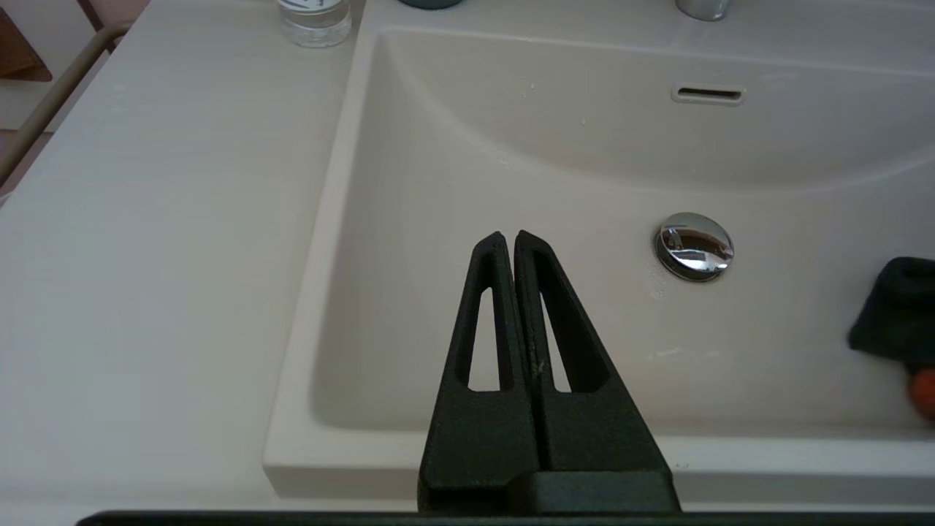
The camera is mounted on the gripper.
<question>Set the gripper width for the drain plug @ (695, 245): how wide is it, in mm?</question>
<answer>68</answer>
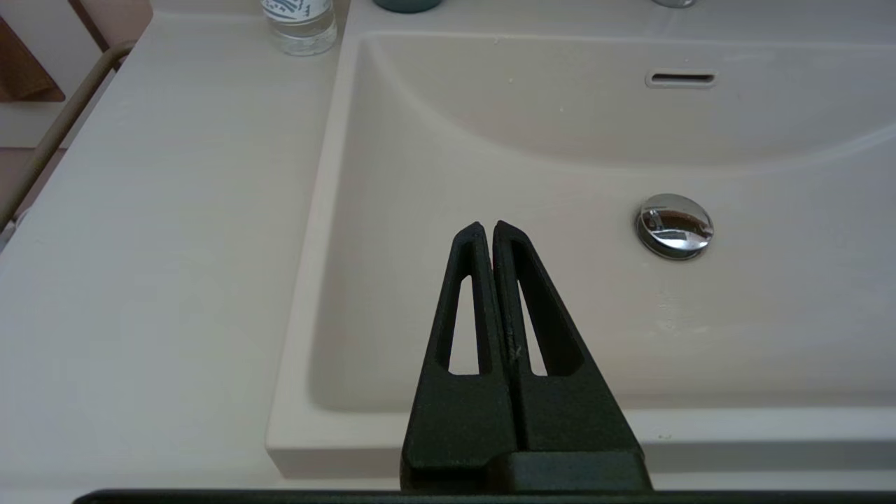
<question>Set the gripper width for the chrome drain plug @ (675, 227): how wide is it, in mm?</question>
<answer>70</answer>
